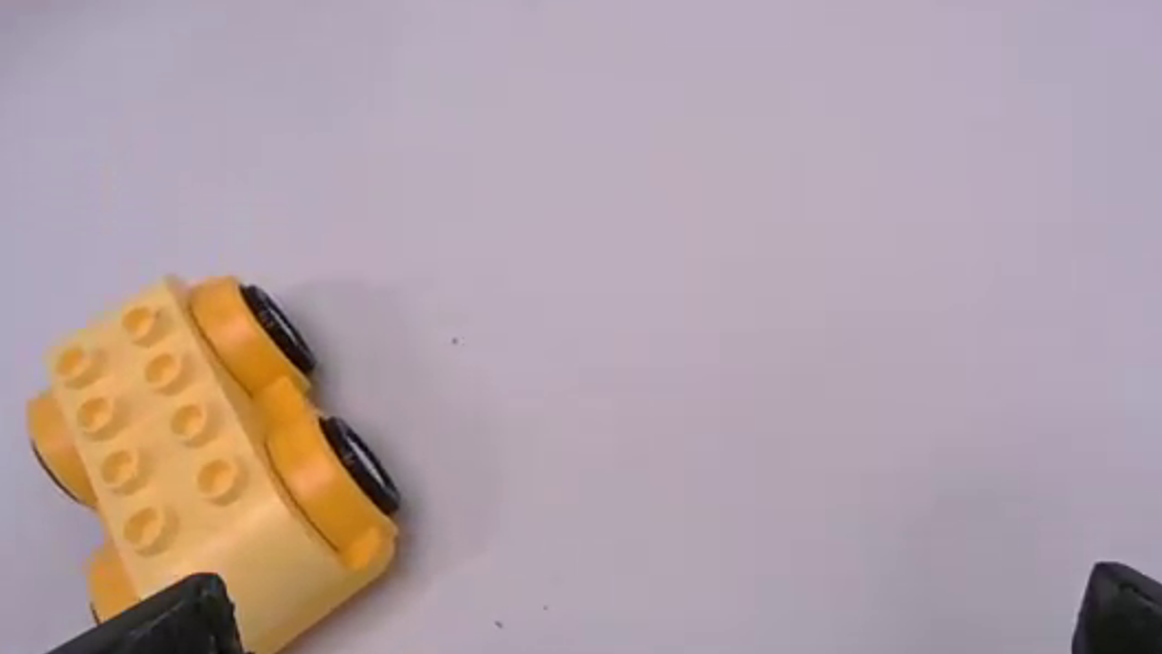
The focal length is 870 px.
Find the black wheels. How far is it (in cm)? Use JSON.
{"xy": [359, 461], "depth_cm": 19.2}
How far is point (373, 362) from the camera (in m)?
0.230
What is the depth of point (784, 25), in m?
0.275
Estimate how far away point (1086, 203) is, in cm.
22.8
